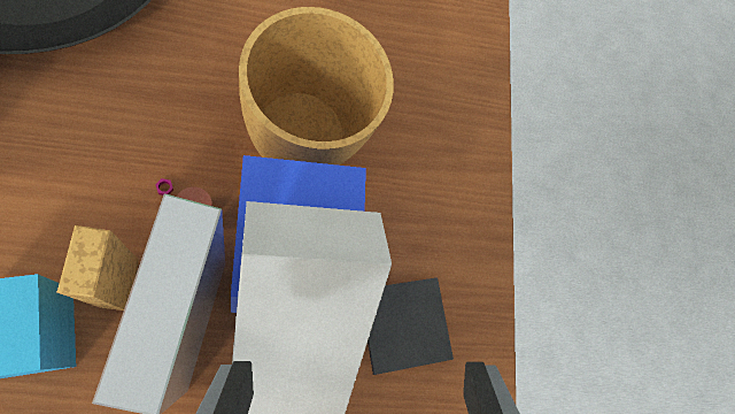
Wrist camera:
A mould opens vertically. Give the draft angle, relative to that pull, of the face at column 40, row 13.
About 90°.

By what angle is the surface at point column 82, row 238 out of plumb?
About 90°.

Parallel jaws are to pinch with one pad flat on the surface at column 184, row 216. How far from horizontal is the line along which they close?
About 90°.

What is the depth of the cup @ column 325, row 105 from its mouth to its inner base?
About 8 centimeters.

